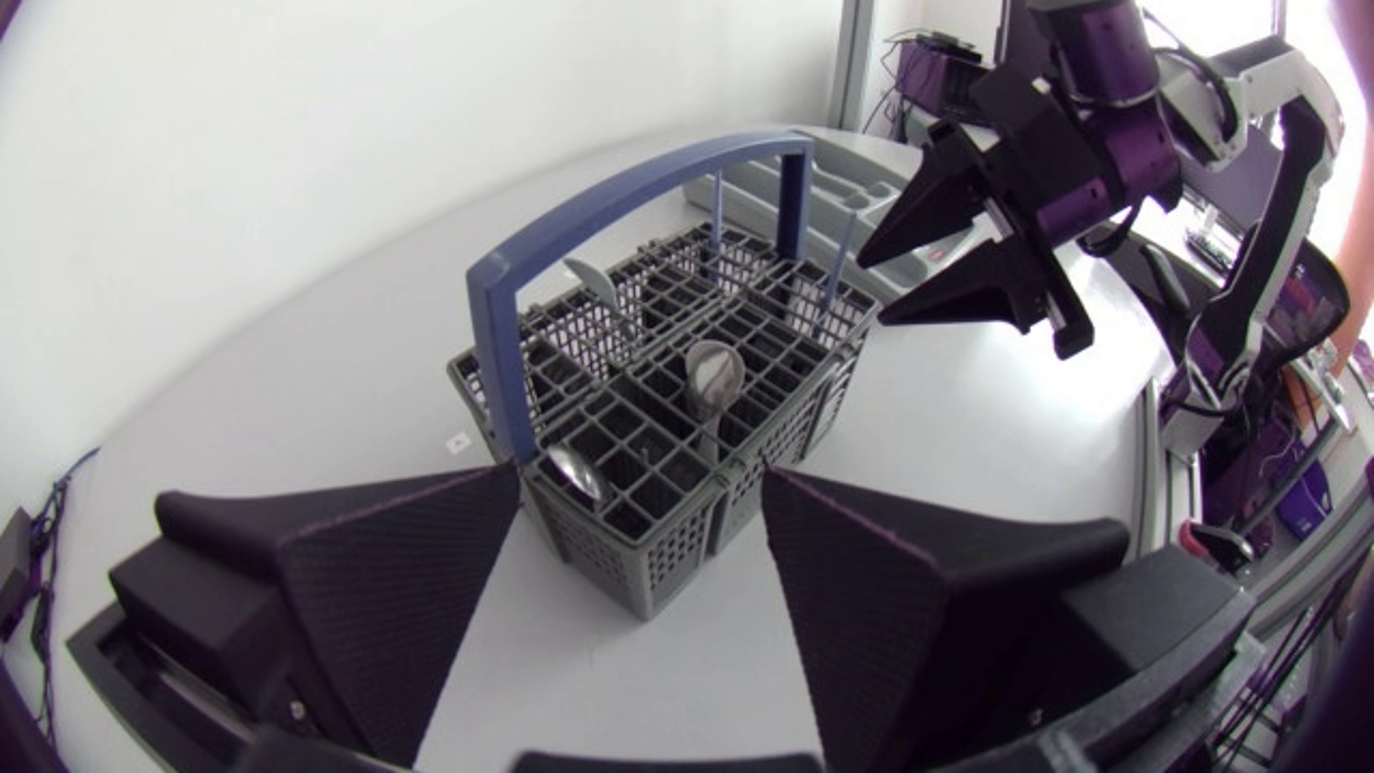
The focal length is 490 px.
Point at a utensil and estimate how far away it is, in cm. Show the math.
Position in the image: (580, 471)
Edge pixels: (554, 447), (604, 497)
Span in the image = √((604 - 554)² + (497 - 447)²) = 71 px
Real span ≈ 2.9 cm
Distance = focal length · real span / span in the image = 490 · 2.9 / 71 = 20.0 cm
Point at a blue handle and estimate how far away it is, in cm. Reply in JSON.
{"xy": [546, 239], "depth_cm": 15.5}
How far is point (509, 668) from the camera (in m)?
0.228
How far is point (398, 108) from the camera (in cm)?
50.4
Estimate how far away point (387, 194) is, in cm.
55.6
